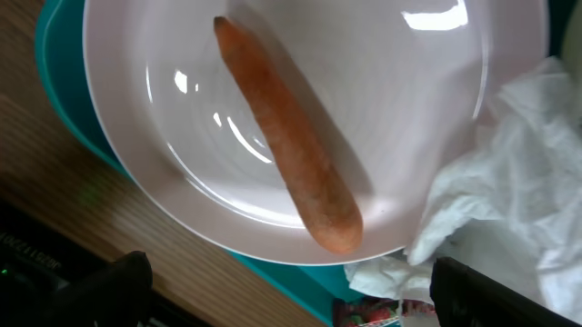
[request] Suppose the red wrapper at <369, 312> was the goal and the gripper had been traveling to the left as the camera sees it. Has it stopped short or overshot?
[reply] Overshot.
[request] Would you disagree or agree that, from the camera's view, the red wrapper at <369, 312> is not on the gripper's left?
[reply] Agree.
